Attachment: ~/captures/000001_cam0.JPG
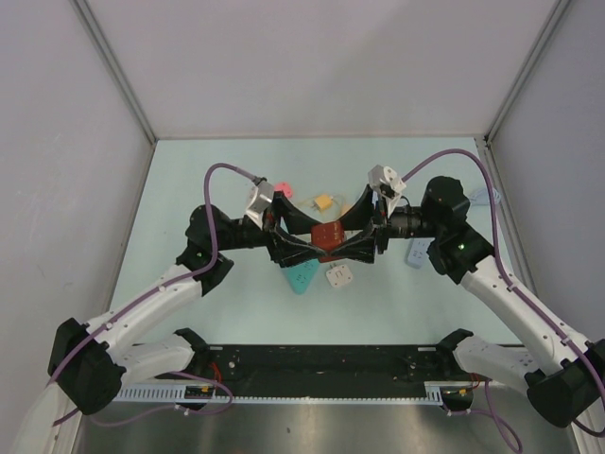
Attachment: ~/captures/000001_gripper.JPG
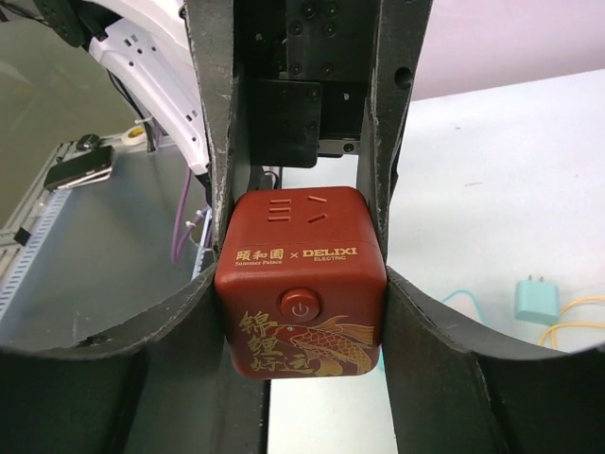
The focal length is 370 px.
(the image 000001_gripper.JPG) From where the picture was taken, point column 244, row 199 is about 6.0 in away.
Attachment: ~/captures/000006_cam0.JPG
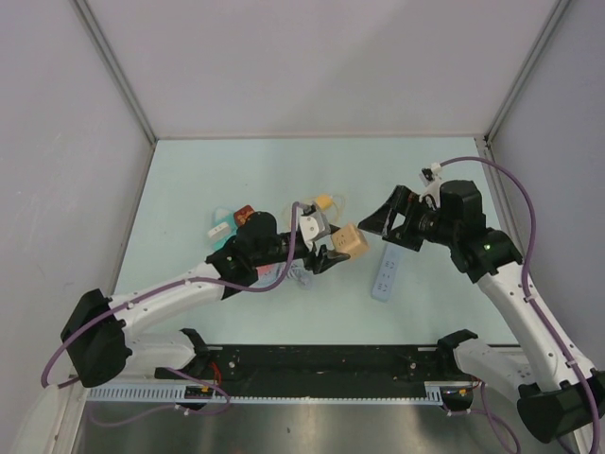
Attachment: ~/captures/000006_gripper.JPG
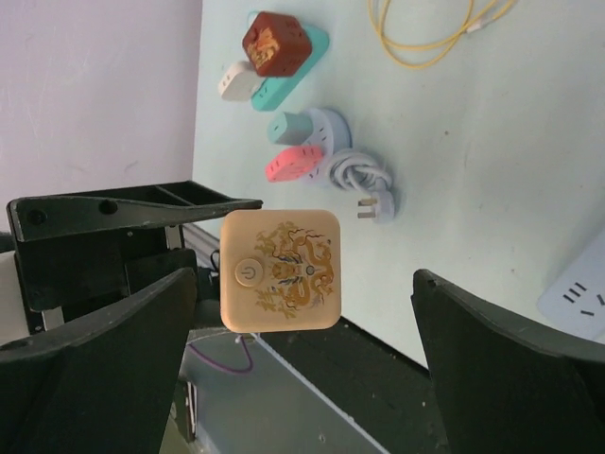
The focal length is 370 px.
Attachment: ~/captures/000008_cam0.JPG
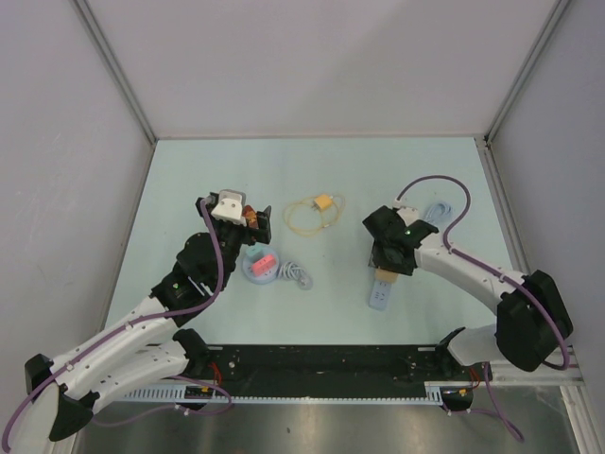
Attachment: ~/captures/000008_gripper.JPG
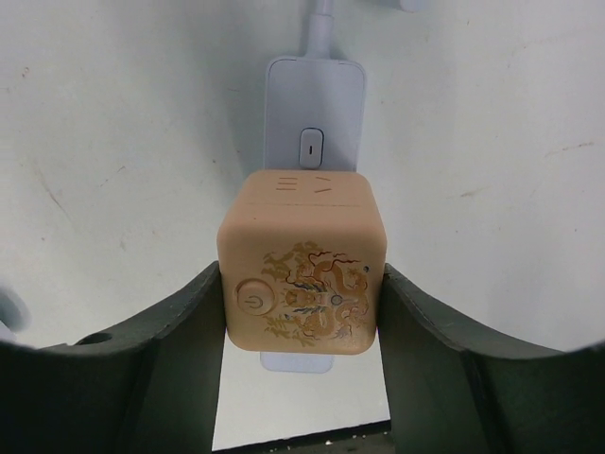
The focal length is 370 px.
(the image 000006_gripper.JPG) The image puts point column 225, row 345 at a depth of 29.8 in.
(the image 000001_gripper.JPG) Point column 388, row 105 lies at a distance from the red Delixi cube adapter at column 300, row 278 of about 3.4 in.
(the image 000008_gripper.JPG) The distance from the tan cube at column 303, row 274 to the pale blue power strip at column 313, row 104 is 3.8 in.
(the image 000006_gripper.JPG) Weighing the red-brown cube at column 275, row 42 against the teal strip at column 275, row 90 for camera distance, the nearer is the red-brown cube.
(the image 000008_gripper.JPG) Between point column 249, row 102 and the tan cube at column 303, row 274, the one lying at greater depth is point column 249, row 102.
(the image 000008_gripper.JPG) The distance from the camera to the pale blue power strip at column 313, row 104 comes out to 7.1 in.
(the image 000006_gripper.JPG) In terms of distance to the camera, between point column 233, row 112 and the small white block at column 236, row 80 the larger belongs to point column 233, row 112.
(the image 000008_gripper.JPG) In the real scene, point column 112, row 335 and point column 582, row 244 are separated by 9.8 in, point to point.
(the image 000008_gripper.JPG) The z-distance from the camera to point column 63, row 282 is 8.7 in.
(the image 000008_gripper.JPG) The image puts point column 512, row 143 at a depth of 7.6 in.
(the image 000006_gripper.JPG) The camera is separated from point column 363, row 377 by 18.4 in.
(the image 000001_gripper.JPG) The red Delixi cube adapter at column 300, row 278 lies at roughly 4.5 in from the camera.
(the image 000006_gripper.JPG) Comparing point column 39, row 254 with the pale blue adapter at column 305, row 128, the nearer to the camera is point column 39, row 254.
